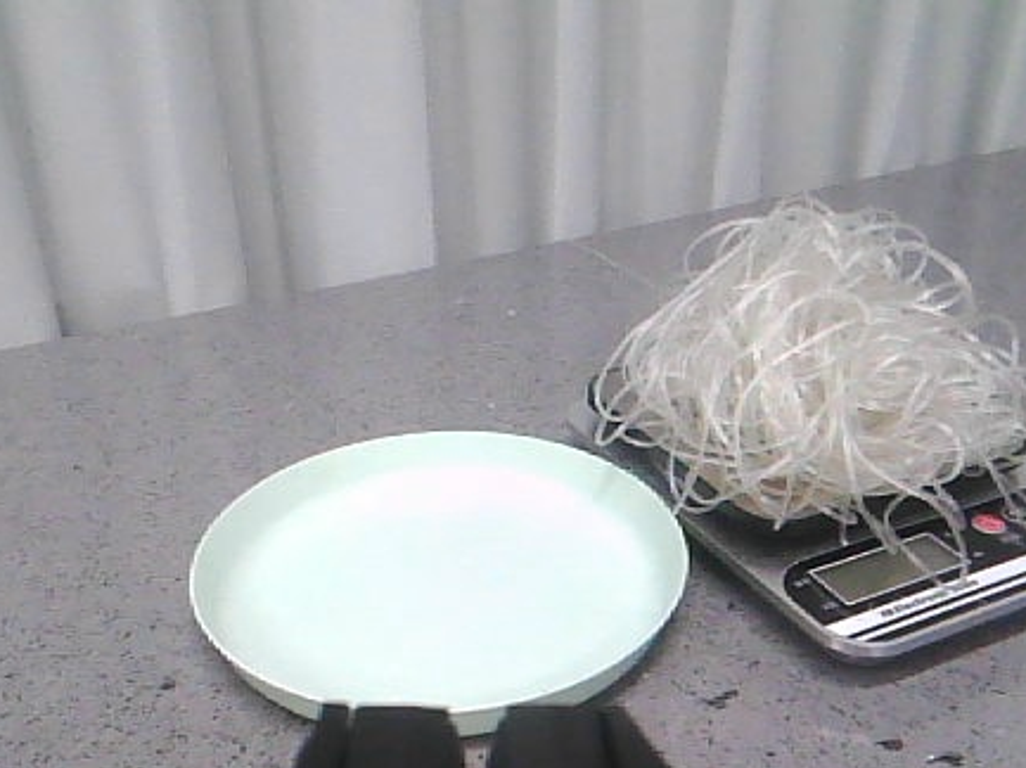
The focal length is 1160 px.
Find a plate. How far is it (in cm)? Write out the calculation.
Position in the image: (470, 574)
Edge pixels: (195, 553), (675, 604)
Apparent size = √((675 − 195)² + (604 − 553)²) = 483 px
True size ≈ 18.3 cm
Depth = focal length × true size / apparent size = 1160 × 18.3 / 483 = 44.0 cm
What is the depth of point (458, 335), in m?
0.665
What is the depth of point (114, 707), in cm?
40.2
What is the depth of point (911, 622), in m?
0.388
